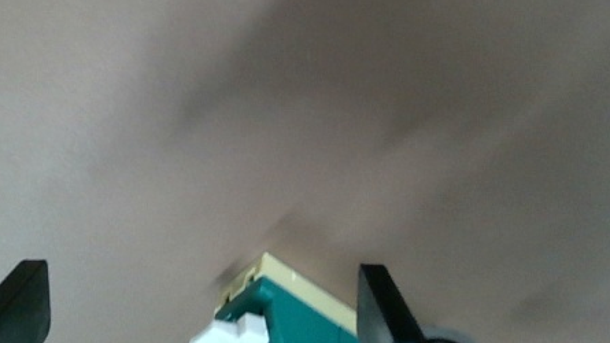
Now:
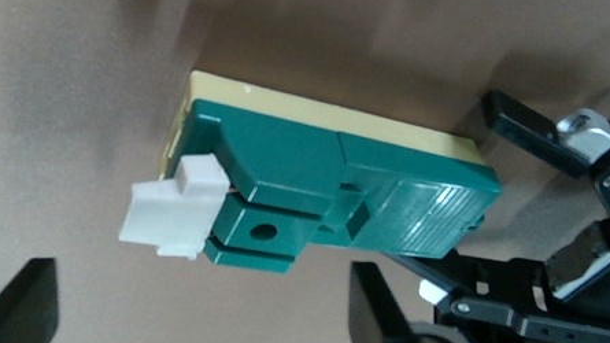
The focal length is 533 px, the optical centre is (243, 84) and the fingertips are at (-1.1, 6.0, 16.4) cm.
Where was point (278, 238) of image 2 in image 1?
out of view
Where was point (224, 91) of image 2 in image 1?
[279, 274]
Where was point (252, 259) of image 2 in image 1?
out of view
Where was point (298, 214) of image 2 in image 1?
out of view
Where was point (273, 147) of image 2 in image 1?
[298, 325]
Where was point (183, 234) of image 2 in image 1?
out of view
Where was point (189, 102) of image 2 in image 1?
[257, 274]
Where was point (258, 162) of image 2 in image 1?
[287, 332]
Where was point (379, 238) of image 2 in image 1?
out of view
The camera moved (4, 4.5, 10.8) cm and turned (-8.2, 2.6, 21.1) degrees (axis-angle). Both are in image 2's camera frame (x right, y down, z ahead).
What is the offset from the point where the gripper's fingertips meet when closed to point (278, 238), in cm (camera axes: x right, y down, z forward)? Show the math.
Match in image 1: out of view, so can't triangulate
Depth by eye ~ 16.7 cm
Right of the camera = (x - centre x) * depth / focal length = (278 - 243) * 16.7 / 533 = 1.1 cm
Down from the camera = (y - centre y) * depth / focal length = (238 - 84) * 16.7 / 533 = 4.8 cm
From the fingertips = (right, down, depth) - fingertips = (1.1, 4.8, 16.7) - (-1.1, 6.0, 16.4) = (2.2, -1.2, 0.3) cm
Between the fingers? maybe
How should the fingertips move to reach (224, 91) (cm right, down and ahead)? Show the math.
Match in image 1: (279, 274)
Lens distortion: small
With the camera's turn undone = (279, 274) rotated by (8.2, -2.6, -21.1) degrees = (304, 173)
Disparity in y = 173 - 91 = 82 px
Pixels from centre = 173 - 84 = 89 px
Depth = (focal length * move down - pixels from centre * move ahead) / disparity = (533 * 4.5 - 89 * 10.8) / 82 = (2398.5 - 961.2) / 82 = 1437.3 / 82 = 17.5 cm
Right of the camera = (x - centre x) * depth / focal length = (224 - 243) * 17.5 / 533 = -0.6 cm
Down from the camera = (y - centre y) * depth / focal length = (91 - 84) * 17.5 / 533 = 0.2 cm
From the fingertips = (right, down, depth) - fingertips = (-0.6, 0.2, 17.5) - (-1.1, 6.0, 16.4) = (0.5, -5.8, 1.1) cm
Between the fingers? no
